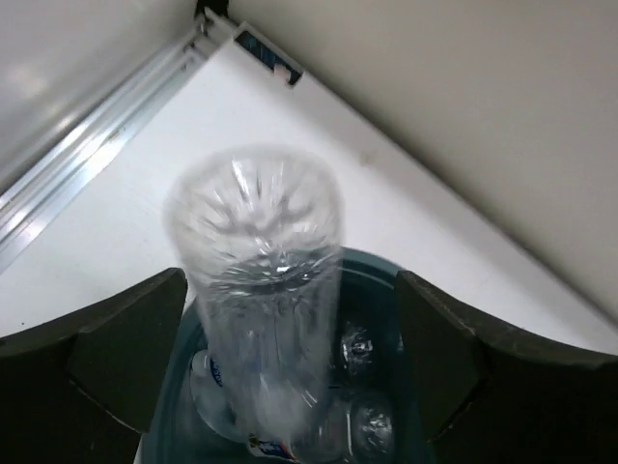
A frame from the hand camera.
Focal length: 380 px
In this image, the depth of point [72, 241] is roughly forty-three centimetres.
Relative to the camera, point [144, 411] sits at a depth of eleven centimetres.
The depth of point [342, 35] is forty-nine centimetres.
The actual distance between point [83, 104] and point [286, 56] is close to twenty-nine centimetres.
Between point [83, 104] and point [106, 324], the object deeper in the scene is point [83, 104].
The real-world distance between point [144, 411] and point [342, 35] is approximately fifty centimetres.
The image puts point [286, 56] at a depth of fifty-seven centimetres.
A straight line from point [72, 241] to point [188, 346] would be thirty centimetres long.
